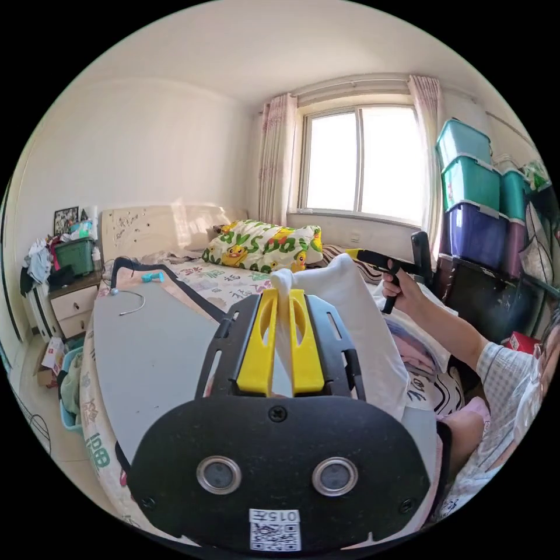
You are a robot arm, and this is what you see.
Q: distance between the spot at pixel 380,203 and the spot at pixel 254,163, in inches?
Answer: Approximately 77.1in.
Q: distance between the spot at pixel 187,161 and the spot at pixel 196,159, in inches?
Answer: Approximately 5.4in.
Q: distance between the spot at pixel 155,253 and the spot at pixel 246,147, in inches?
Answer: Approximately 88.6in.
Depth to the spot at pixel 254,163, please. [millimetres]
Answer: Approximately 2179mm.
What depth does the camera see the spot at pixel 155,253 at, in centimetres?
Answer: Approximately 145.5cm.
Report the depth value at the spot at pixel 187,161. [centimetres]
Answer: Approximately 161.0cm.
